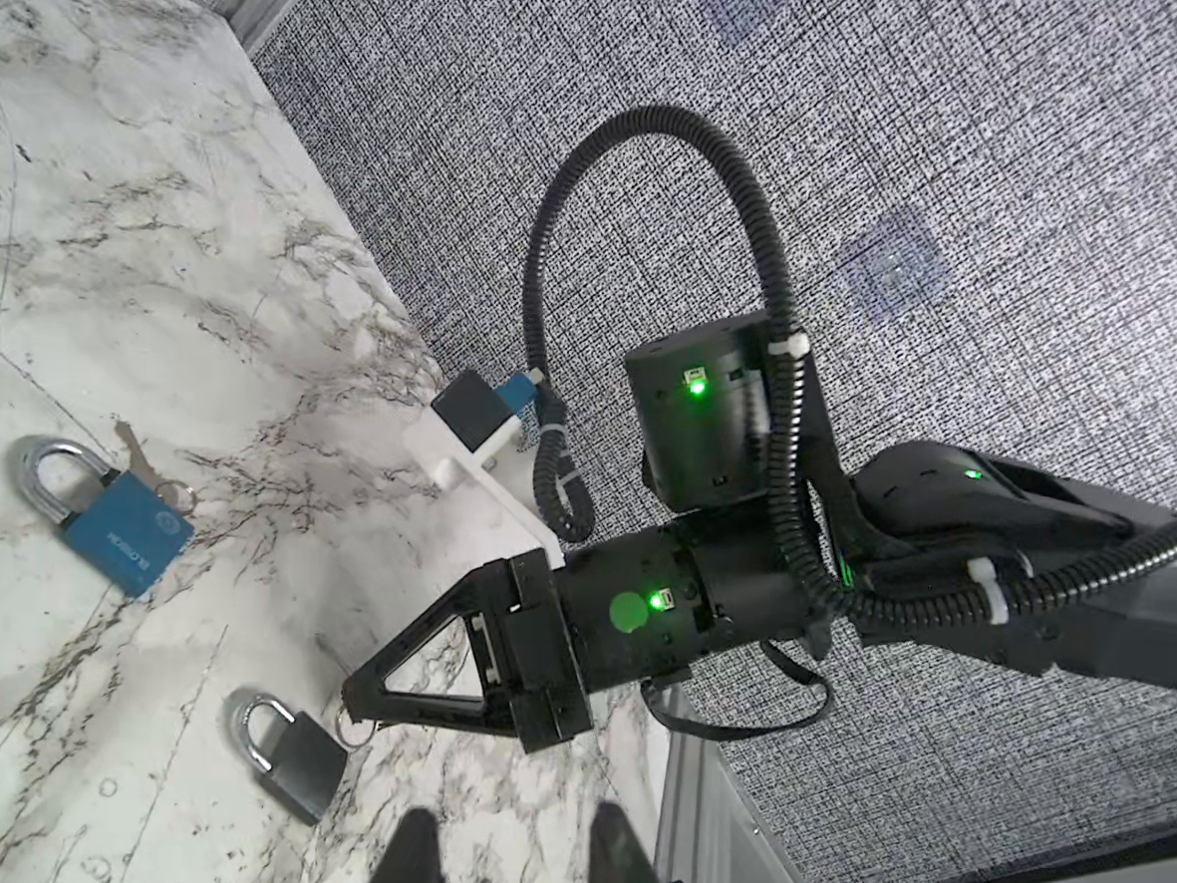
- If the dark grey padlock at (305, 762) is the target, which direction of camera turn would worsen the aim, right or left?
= right
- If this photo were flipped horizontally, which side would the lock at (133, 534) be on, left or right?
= right
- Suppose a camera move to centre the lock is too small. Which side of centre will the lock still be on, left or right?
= left
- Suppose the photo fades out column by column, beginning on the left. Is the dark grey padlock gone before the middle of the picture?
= yes
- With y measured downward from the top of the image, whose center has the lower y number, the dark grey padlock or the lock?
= the lock
